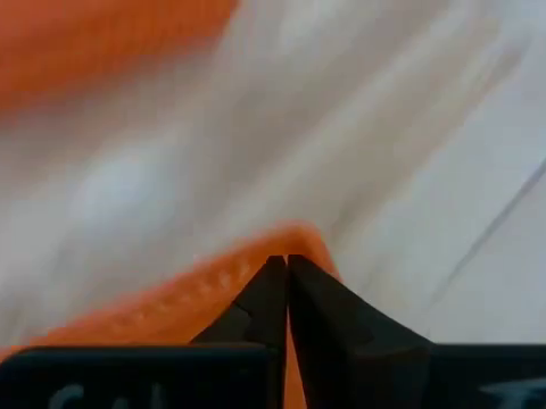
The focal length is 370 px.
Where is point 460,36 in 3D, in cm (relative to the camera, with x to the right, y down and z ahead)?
(9.6, -8.7, 19.6)

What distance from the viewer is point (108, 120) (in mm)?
154

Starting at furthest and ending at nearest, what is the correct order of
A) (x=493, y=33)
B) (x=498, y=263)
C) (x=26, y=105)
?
(x=493, y=33) > (x=498, y=263) > (x=26, y=105)

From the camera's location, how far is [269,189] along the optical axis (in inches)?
6.40

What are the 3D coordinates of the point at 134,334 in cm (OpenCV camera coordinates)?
(-5.5, 5.2, 14.3)

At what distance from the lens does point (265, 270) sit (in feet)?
0.304

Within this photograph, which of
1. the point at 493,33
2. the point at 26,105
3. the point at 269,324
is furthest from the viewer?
the point at 493,33

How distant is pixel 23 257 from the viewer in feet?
0.454

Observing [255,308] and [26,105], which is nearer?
[255,308]

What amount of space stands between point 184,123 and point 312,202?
66 mm

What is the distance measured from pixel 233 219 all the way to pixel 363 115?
0.261 ft

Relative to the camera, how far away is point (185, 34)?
16.7cm

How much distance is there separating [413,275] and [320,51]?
11.3 centimetres

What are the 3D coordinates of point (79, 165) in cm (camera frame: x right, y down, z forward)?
(-8.1, -1.6, 14.8)

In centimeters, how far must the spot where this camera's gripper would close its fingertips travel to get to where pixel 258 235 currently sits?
5.0

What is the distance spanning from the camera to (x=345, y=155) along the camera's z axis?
6.78 inches

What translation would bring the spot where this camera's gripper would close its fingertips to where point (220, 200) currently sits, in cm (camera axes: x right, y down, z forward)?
(-2.6, -2.2, 4.8)

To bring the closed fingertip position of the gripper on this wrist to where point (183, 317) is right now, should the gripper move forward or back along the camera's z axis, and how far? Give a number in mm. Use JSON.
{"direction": "forward", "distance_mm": 38}

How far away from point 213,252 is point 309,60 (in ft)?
0.332

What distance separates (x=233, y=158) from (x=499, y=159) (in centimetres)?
13.2

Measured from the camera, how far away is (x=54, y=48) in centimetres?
15.4

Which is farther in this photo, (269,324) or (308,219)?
(308,219)

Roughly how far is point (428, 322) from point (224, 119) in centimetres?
12.8

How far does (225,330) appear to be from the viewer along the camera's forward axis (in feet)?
0.204

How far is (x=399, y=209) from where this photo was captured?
0.173 meters

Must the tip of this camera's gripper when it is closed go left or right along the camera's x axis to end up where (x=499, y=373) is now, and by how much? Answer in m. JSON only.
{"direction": "right", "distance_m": 0.019}
